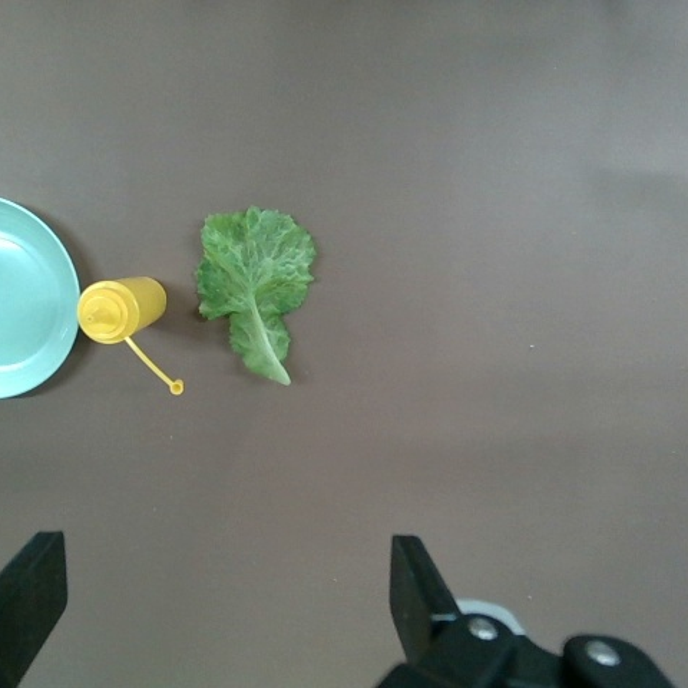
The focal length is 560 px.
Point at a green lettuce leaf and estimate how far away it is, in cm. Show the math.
Position in the image: (255, 278)
Opposite edges: (236, 349), (267, 210)
Size in pixels = √((267 - 236)² + (349 - 210)²) = 142 px
True size ≈ 13.8 cm
Depth = focal length × true size / size in pixels = 560 × 13.8 / 142 = 54.4 cm
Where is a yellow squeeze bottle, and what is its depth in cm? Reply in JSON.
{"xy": [115, 307], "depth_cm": 40.6}
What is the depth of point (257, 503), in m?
0.59
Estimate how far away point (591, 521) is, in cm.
58.7
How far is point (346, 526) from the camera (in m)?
0.59
